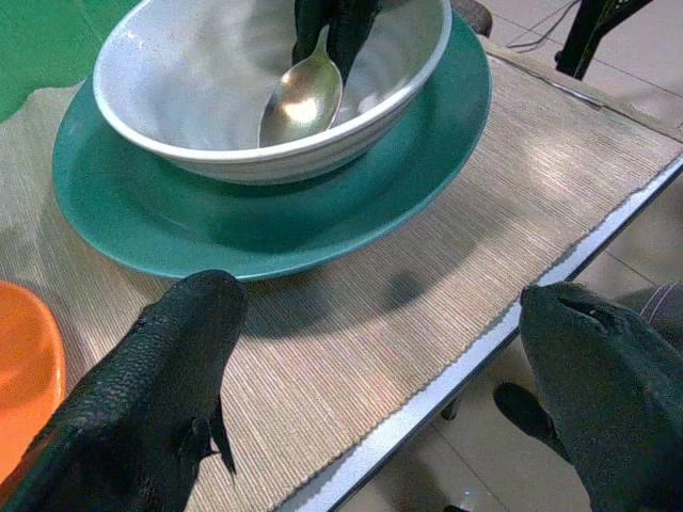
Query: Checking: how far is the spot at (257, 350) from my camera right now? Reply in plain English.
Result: The spot at (257, 350) has a depth from the camera of 18.1cm.
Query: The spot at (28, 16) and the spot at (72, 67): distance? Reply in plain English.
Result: Measured in 3D, the distance from the spot at (28, 16) to the spot at (72, 67) is 3.7cm.
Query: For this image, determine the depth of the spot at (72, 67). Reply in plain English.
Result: Looking through the camera, the spot at (72, 67) is about 29.9cm away.
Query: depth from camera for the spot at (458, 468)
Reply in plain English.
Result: The spot at (458, 468) sits 73.9cm from the camera.
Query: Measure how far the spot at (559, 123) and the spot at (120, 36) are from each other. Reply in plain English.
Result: Between the spot at (559, 123) and the spot at (120, 36), the distance is 21.9cm.
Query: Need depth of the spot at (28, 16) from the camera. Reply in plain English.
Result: The camera sees the spot at (28, 16) at a depth of 26.7cm.
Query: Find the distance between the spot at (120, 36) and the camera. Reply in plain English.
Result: Relative to the camera, the spot at (120, 36) sits at a depth of 20.8cm.
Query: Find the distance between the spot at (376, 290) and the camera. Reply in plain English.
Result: From where the picture was taken, the spot at (376, 290) is about 18.6cm away.
